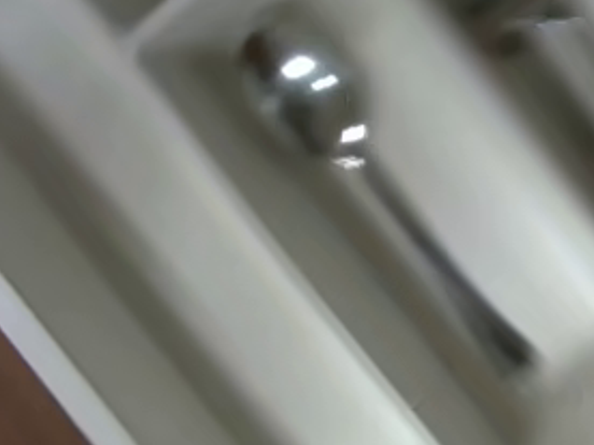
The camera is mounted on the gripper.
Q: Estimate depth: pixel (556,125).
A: 30 centimetres
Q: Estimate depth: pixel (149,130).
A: 35 centimetres
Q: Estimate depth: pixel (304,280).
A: 29 centimetres
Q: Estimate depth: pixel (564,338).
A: 31 centimetres
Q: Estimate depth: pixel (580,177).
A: 30 centimetres
